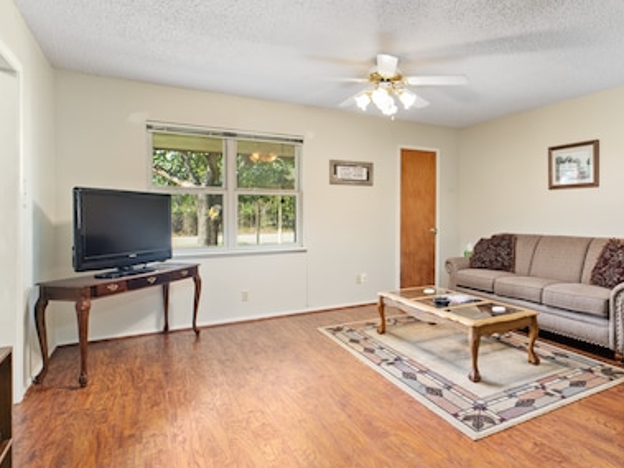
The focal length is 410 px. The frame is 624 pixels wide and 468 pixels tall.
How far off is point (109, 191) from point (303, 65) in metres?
1.88

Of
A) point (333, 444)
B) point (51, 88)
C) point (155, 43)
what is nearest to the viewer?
point (333, 444)

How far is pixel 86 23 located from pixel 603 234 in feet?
15.7

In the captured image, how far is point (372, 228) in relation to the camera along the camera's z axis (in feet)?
17.2

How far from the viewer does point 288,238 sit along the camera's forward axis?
497cm

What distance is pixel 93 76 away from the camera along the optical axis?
410cm

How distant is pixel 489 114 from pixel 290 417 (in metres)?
4.15

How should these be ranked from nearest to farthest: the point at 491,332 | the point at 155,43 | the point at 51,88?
the point at 491,332 → the point at 155,43 → the point at 51,88

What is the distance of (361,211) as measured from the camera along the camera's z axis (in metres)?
5.17

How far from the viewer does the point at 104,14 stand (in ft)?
9.14

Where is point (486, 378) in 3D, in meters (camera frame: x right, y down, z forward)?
(1.25, 1.01, 2.76)

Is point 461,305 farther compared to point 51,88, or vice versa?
point 51,88

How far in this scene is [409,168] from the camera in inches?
212

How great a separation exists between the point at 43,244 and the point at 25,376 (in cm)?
107

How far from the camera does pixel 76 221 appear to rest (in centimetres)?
339

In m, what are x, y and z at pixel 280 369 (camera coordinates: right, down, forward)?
(-0.19, 1.01, 3.24)

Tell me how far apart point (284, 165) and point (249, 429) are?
308 cm

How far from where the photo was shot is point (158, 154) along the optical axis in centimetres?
441

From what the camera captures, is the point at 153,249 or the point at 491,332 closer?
the point at 491,332

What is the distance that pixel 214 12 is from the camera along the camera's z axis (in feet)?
8.59

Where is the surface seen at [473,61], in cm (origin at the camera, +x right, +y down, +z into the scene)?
(135, -143, 309)

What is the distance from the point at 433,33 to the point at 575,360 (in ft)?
8.91

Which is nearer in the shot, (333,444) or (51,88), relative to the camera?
(333,444)
